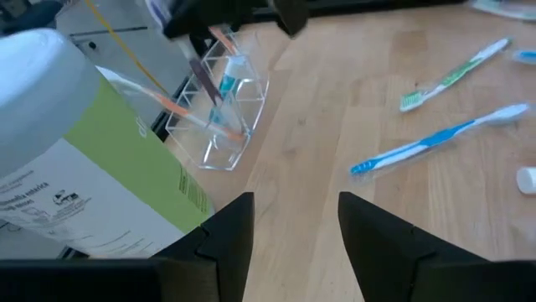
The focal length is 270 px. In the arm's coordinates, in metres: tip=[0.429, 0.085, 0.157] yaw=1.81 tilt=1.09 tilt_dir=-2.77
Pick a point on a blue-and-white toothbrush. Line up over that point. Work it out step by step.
Blue-and-white toothbrush: pixel (508, 113)
Where the gripper would land: (329, 300)
Gap right in the picture ≈ 0.205 m
Gap up in the picture ≈ 0.155 m
Picture right, in the arm's axes = (cos(yaw), sin(yaw)) = (cos(1.81), sin(1.81)) = (-0.237, 0.972)
Picture up, in the arm's axes = (-sin(yaw), cos(yaw)) = (-0.972, -0.237)
Move = gap right × picture right + gap up × picture up = 0.205 × (-0.237, 0.972) + 0.155 × (-0.972, -0.237) = (-0.199, 0.163) m
Target = tip + move = (0.429, 0.085) + (-0.199, 0.163) = (0.230, 0.248) m
Length of the move = √((-0.199)² + 0.163²) = 0.257 m
Lined up before moving (within 0.02 m)? 0.257 ≥ 0.02, so no
